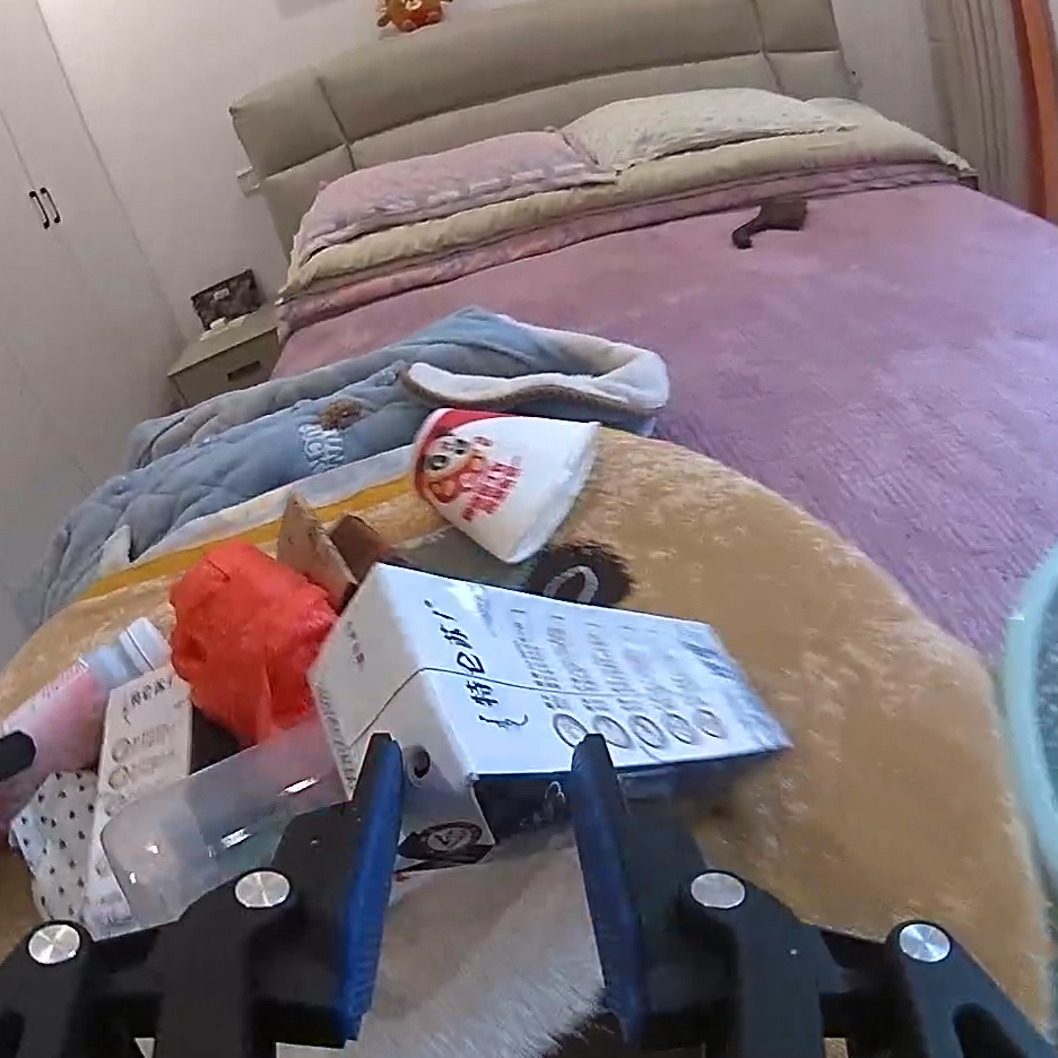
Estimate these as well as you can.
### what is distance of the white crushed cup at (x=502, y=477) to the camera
12.4 inches

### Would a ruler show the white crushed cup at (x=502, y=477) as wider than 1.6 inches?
yes

